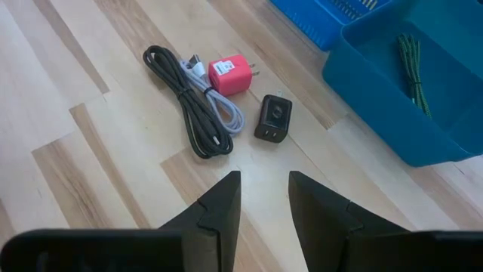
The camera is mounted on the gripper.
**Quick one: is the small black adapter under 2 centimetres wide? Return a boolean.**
false

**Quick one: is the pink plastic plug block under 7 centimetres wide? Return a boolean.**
true

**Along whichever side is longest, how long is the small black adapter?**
~4.7 centimetres

